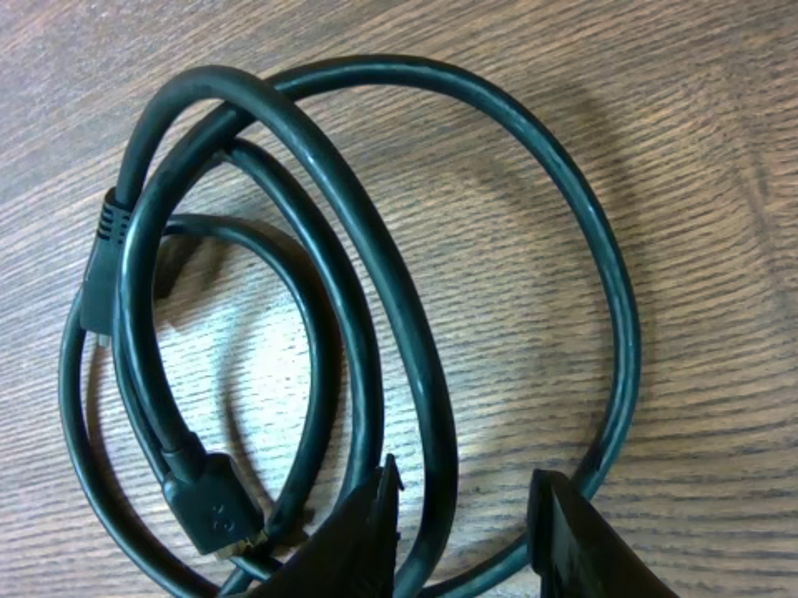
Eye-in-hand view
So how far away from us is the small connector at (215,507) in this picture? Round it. ~12 cm.
